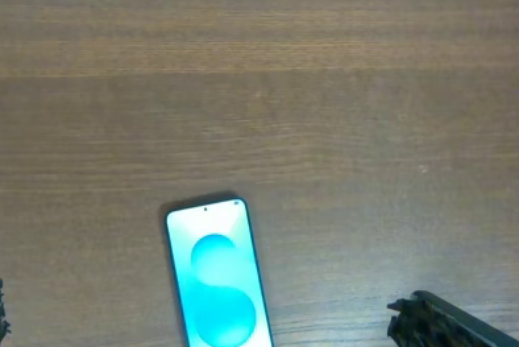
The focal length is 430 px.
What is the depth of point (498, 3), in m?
0.456
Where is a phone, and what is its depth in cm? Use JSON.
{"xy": [208, 228], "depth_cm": 38.4}
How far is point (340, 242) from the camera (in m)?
0.409
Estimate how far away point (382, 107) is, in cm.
42.7
